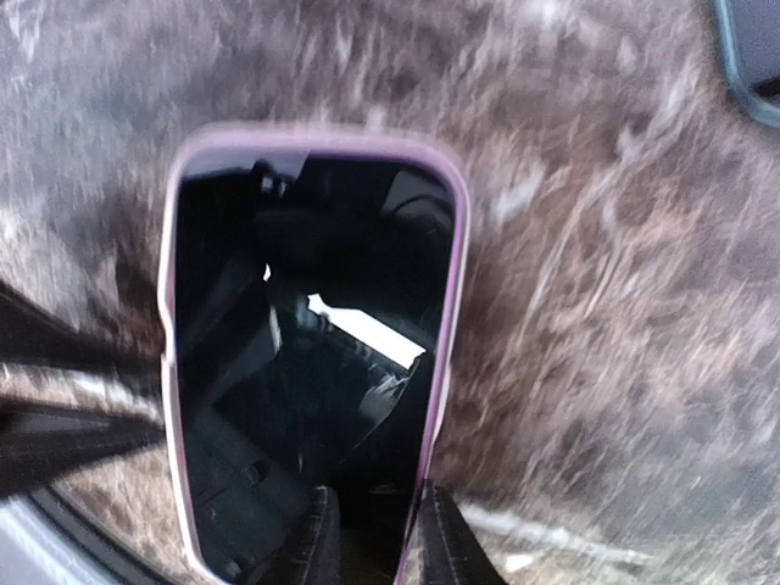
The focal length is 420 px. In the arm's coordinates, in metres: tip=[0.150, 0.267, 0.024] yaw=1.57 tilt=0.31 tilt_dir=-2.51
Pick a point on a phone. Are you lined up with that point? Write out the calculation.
Phone: pixel (312, 256)
Where the gripper would land: (389, 476)
Offset right in the image ~ -0.019 m
Offset up in the image ~ 0.058 m
Image right, in the arm's axes = (cos(yaw), sin(yaw)) = (cos(1.57), sin(1.57)) = (0.001, 1.000)
Image up, in the arm's axes = (-sin(yaw), cos(yaw)) = (-1.000, 0.001)
Move = offset right * image right + offset up * image up = -0.019 * (0.001, 1.000) + 0.058 * (-1.000, 0.001) = (-0.058, -0.019) m
New position = tip + move = (0.150, 0.267) + (-0.058, -0.019) = (0.092, 0.248) m
Distance to move = sqrt((-0.058)**2 + (-0.019)**2) = 0.061 m
Lined up (within 0.02 m)? 0.061 >= 0.02, so no
